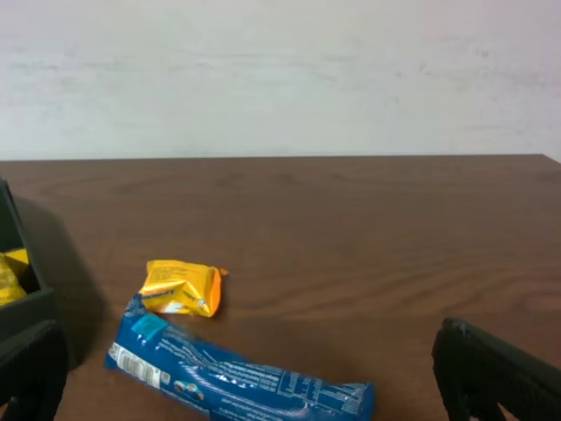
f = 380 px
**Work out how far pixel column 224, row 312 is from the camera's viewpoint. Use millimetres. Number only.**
321

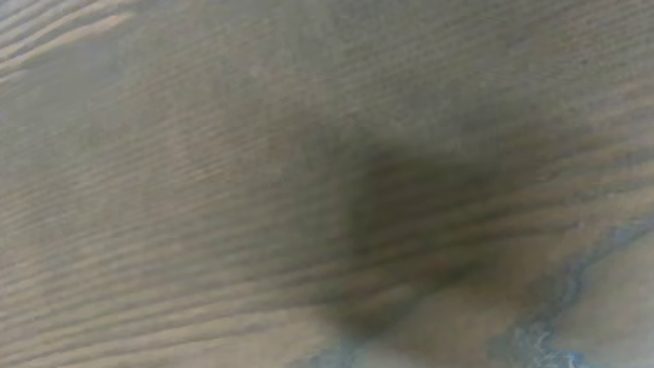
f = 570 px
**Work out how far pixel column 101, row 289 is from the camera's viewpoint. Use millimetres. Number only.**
272

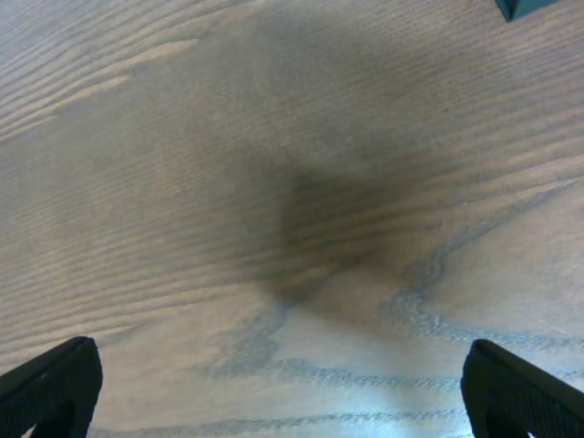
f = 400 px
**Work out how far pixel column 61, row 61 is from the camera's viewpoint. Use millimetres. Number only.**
315

